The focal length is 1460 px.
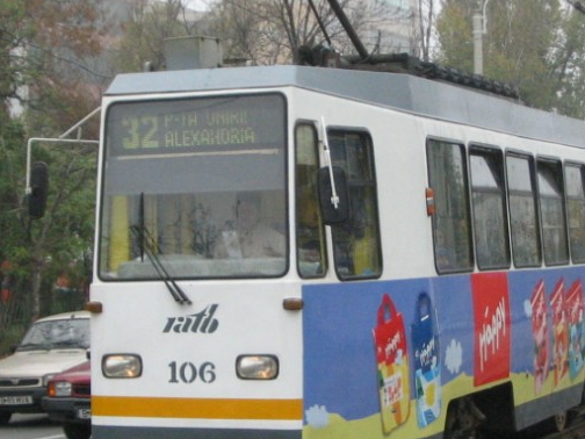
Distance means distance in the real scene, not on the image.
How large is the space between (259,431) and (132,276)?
1358 mm

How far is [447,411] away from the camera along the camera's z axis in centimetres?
1133

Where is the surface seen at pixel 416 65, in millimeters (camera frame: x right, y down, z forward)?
(1031, -1284, 12195)

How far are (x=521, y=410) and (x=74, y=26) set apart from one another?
33.5 m

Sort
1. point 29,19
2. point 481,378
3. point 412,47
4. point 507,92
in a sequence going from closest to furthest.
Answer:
point 481,378
point 507,92
point 29,19
point 412,47

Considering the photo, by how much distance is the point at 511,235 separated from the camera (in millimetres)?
12760

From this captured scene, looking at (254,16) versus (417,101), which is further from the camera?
(254,16)

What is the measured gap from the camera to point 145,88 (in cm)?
978

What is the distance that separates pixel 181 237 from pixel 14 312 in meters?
24.4

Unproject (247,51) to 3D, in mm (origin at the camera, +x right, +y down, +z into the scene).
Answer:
(-1213, -4546, 39489)

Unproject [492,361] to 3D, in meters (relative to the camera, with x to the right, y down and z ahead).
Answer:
(1.65, 1.17, 12.02)

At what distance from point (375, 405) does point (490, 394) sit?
3.05m

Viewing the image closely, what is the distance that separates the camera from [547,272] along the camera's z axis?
13737mm

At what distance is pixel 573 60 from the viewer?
48656 mm

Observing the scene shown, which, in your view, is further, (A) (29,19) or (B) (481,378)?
(A) (29,19)

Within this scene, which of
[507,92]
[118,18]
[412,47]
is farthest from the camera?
[118,18]

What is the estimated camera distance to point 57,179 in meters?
32.9

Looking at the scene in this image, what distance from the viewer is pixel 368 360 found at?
9.74 meters

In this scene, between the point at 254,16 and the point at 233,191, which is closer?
the point at 233,191

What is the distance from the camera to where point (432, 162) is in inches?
437

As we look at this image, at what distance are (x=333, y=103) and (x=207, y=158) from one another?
3.10ft

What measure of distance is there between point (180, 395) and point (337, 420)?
1022 mm

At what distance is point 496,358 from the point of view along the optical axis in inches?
477
